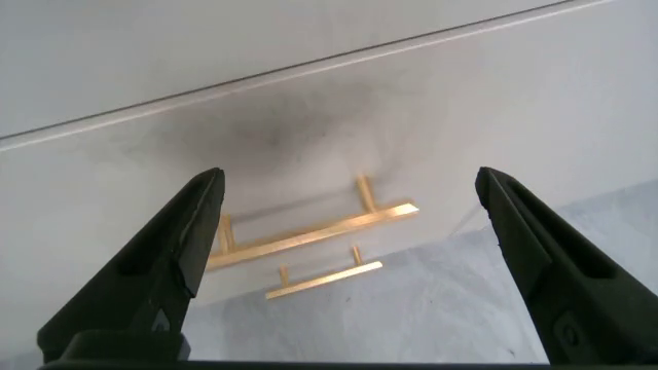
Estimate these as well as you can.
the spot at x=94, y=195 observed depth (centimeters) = 18
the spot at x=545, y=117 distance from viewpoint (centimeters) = 27
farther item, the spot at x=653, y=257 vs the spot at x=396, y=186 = spot at x=653, y=257
